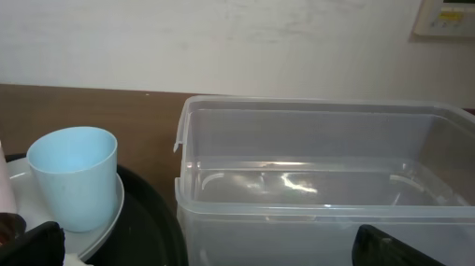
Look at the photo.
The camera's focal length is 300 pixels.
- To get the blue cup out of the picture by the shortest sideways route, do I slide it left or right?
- left
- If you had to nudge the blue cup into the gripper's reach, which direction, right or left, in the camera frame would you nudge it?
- right
